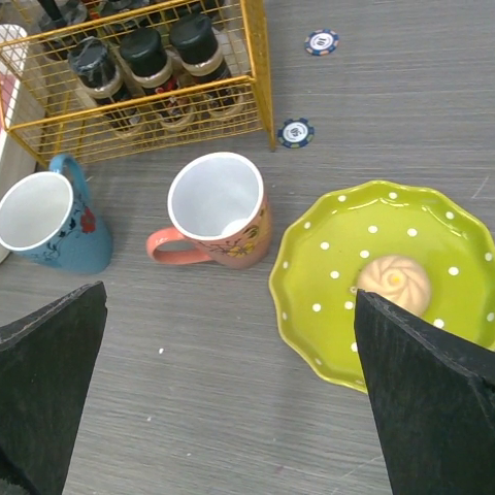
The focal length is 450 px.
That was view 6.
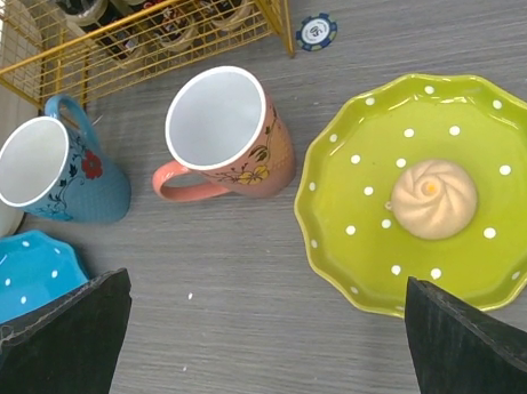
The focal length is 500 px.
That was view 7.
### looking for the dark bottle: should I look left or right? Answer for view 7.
Left

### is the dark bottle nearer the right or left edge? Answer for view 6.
Left

